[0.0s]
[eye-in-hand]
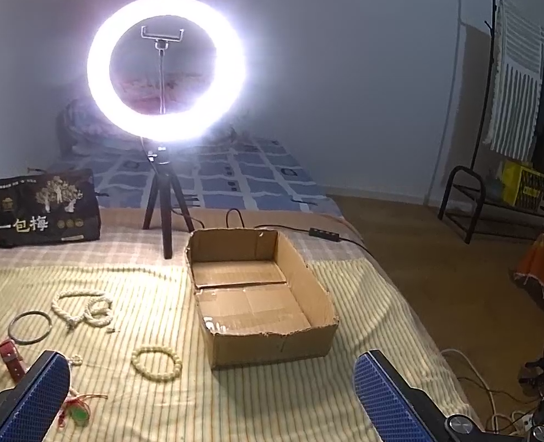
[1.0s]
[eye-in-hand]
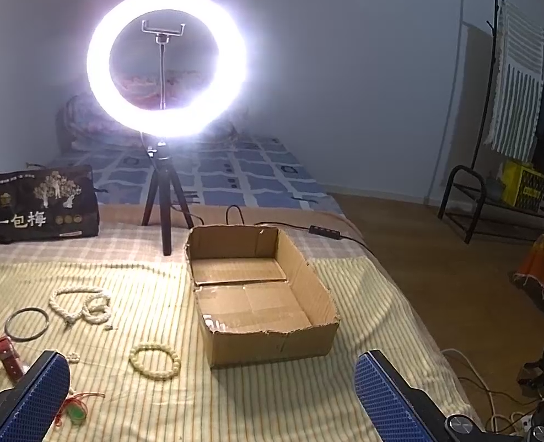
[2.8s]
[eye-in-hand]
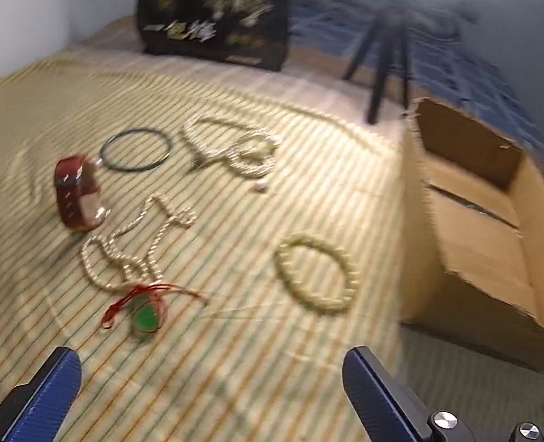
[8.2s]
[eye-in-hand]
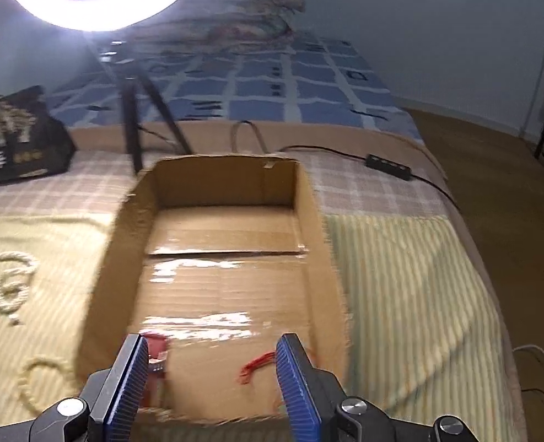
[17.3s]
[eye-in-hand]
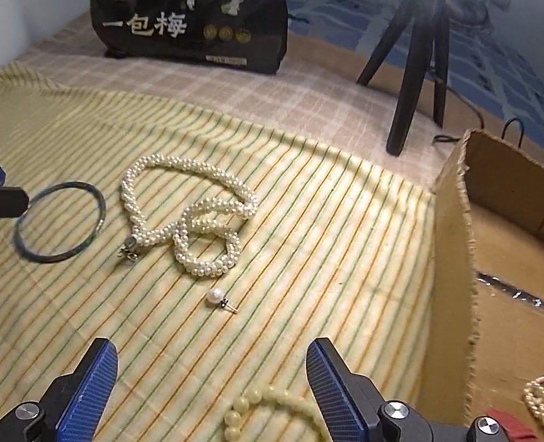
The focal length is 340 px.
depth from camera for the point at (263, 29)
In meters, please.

0.32

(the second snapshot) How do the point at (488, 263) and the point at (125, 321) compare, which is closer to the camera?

point at (125, 321)

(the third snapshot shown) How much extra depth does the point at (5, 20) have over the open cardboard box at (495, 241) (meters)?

0.06

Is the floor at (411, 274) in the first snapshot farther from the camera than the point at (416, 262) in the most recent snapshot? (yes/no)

yes

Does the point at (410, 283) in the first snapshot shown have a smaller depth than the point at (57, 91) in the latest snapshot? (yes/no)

no

